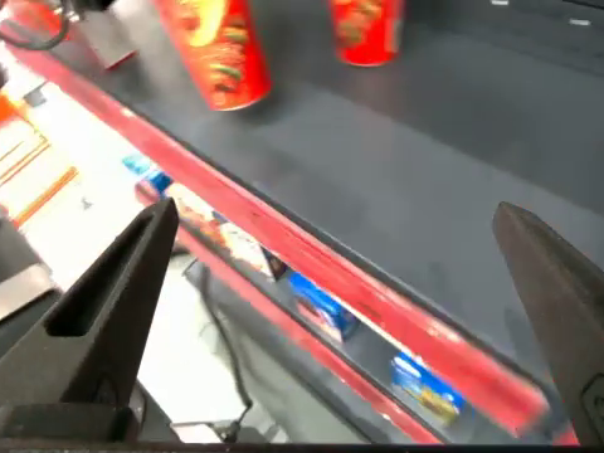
[request] Estimate the camera's range to pixel <427, 292>.
[reply] I'd say 0.294 m.
[request] Estimate the camera's range to pixel <307, 111>.
[reply] I'd say 0.414 m.
[request] Estimate the camera's range to pixel <423, 233>.
[reply] I'd say 0.320 m.
[request] Estimate the camera's range to pixel <251, 277>.
[reply] I'd say 0.775 m.
[request] Estimate the camera's range to pixel <346, 43>.
[reply] I'd say 0.426 m.
[request] Estimate the camera's range to pixel <443, 127>.
[reply] I'd say 0.374 m.
[request] From this vantage point, how far off is pixel <583, 84>?
[reply] Estimated at 0.378 m.
[request] Between pixel <307, 111> and pixel <251, 277>, how far is it?
[reply] I get 0.431 m.
